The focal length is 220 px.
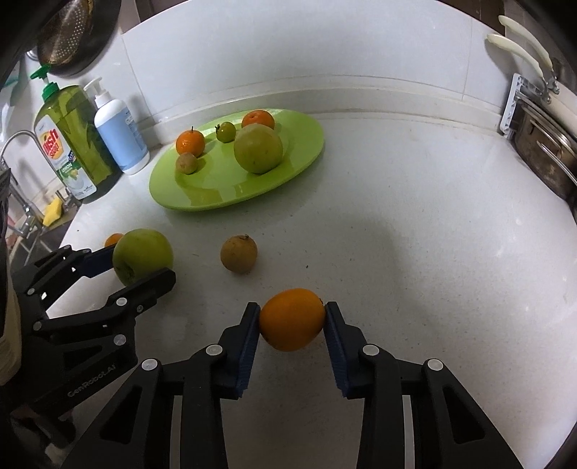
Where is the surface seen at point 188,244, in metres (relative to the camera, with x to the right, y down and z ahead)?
(-0.093, -0.004, 0.186)

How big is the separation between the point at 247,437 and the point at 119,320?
100mm

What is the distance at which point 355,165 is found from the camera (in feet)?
0.728

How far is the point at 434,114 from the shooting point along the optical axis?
29.4 cm

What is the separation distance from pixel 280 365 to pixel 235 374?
0.203 feet

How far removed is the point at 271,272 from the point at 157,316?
3.93 inches

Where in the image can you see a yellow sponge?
[52, 211]

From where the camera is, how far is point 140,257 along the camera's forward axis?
12.7 centimetres

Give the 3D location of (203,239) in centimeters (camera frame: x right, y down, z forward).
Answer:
(-7.7, -0.8, 18.6)

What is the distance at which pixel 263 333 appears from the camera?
0.107 m

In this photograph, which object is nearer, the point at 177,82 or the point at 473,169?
the point at 473,169

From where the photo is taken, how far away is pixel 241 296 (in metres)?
0.152

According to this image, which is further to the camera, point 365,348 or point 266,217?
point 266,217

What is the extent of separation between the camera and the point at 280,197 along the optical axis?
204mm

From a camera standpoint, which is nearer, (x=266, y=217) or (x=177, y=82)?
(x=266, y=217)

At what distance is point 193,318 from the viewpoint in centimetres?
14.5

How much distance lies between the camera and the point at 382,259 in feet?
0.511

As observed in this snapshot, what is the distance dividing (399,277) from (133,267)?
0.187 m
